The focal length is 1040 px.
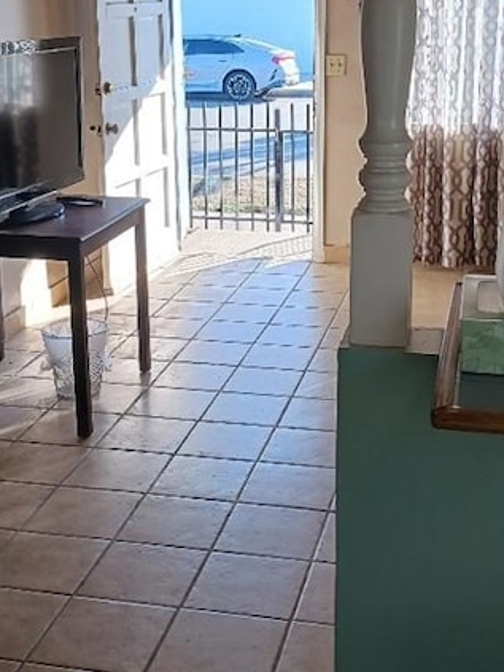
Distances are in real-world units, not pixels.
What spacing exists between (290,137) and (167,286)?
2.56m

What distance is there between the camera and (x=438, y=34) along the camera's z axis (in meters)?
5.58

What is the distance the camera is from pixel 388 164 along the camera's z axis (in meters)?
1.64

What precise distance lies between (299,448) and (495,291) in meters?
2.07

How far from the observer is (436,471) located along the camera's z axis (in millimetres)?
1692

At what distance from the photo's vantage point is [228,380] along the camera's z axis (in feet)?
14.3

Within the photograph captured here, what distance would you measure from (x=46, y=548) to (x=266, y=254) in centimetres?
350

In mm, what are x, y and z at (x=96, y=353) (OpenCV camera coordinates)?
(-641, 69, 4332)

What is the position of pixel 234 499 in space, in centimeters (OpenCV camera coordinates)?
(-5, 52, 336)

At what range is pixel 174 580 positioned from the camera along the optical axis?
2937 millimetres

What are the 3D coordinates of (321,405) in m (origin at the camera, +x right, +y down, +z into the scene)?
(0.27, 0.27, 4.08)

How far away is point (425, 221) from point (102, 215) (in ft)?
7.85

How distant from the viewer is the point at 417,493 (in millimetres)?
1708

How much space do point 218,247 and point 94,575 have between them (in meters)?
3.82

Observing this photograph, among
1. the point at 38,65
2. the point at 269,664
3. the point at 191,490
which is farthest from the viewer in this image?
the point at 38,65

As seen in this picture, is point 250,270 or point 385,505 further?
point 250,270

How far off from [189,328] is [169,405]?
38.4 inches

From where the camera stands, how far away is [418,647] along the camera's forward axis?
1.78m

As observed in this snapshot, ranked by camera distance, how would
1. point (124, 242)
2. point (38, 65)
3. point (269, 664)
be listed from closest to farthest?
point (269, 664)
point (38, 65)
point (124, 242)

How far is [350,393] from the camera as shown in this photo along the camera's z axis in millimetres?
1694

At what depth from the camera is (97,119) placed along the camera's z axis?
5.44 m

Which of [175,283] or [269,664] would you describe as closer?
[269,664]

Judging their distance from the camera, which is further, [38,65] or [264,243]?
[264,243]
